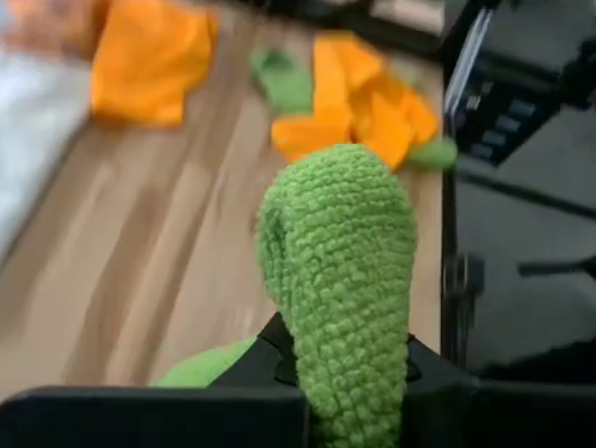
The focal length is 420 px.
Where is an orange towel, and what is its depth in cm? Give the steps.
Position in the image: (158, 44)
Edge pixels: (98, 51), (205, 72)
Apparent span = √((205 - 98)² + (72 - 51)²) = 109 px
Actual span ≈ 14.5 cm
Depth = focal length · actual span / apparent span = 420 · 14.5 / 109 = 55.9 cm
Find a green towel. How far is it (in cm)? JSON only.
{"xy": [337, 225], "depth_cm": 6.6}
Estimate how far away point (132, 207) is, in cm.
50.9
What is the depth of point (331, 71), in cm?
62.7
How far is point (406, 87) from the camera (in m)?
0.675
